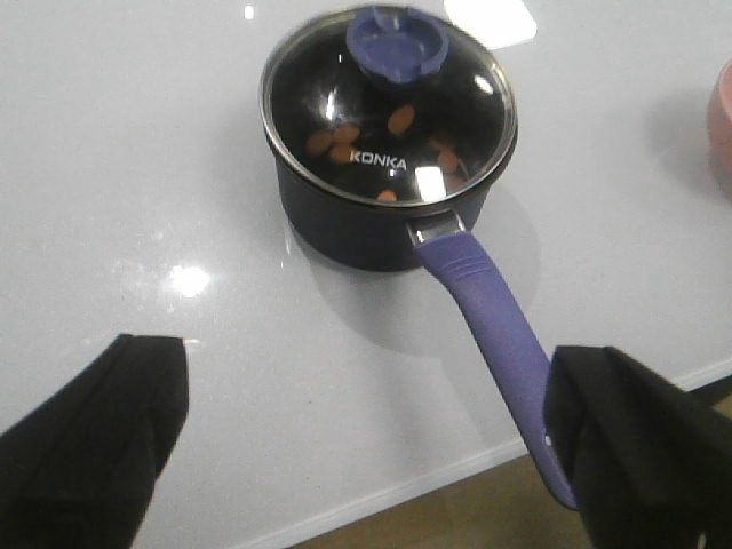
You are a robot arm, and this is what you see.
Query: what depth is the spot at pixel (456, 144) at
(in inches)
Result: 14.1 in.
Query: Need to know the nearer one: the spot at pixel (340, 315) or the spot at pixel (195, 24).
Result: The spot at pixel (340, 315).
Query: Estimate the camera's range to the spot at pixel (394, 422). (in inches)
Result: 14.3 in.
